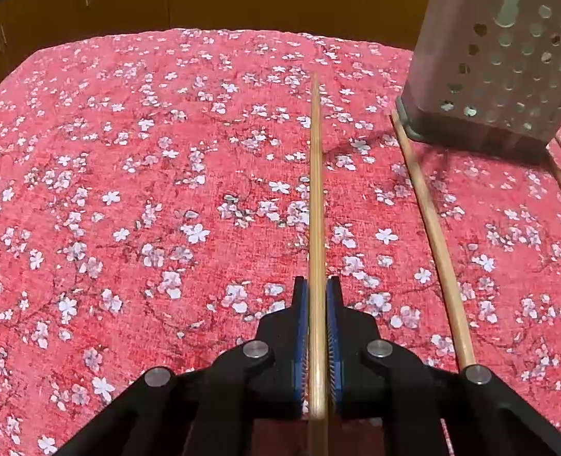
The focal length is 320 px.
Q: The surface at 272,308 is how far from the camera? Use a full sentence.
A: The surface at 272,308 is at a depth of 0.128 m.
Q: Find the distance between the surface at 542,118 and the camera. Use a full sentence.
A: Along the camera's viewing axis, the surface at 542,118 is 0.162 m out.
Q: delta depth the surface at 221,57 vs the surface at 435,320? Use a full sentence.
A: From the viewpoint, the surface at 221,57 is farther than the surface at 435,320 by approximately 0.128 m.
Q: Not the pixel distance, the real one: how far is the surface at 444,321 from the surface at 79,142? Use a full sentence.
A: distance from the surface at 444,321 to the surface at 79,142 is roughly 0.240 m
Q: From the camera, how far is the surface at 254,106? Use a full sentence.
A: The z-distance from the camera to the surface at 254,106 is 0.210 m.
